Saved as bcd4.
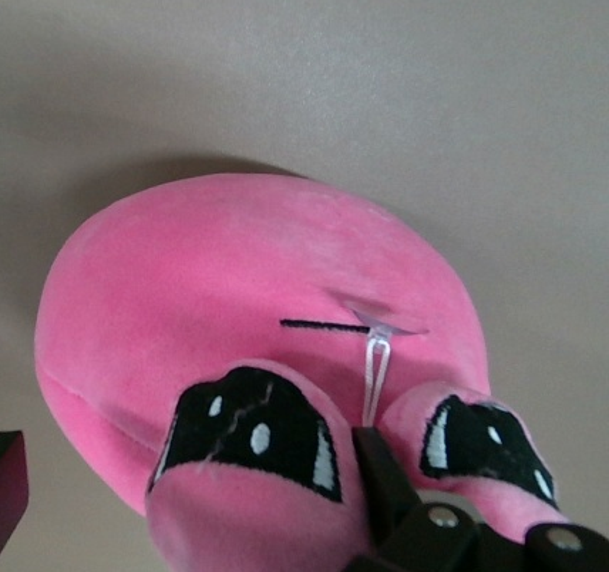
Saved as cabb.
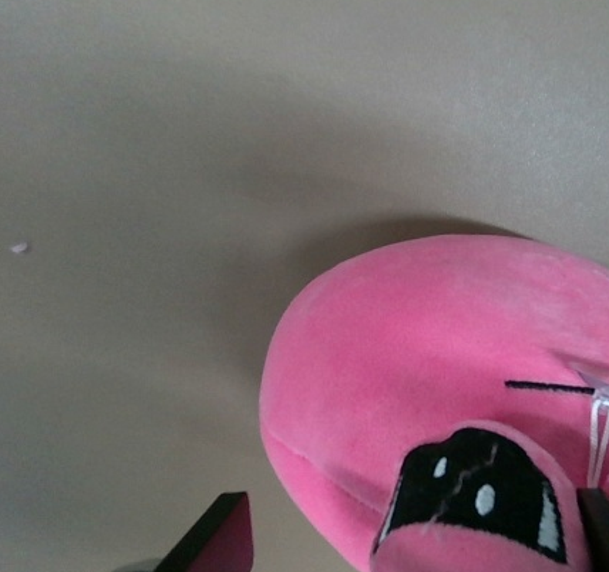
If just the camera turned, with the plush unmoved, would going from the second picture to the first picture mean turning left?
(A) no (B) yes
(A)
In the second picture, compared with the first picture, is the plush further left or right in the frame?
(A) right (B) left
(A)
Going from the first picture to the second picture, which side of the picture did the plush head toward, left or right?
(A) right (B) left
(A)
